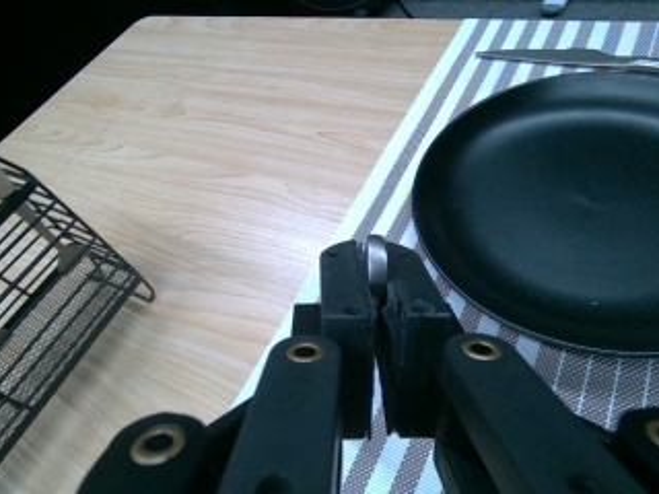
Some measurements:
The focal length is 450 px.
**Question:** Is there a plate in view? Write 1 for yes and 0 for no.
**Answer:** 1

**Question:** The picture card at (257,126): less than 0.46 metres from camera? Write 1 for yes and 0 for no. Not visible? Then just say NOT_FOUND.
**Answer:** NOT_FOUND

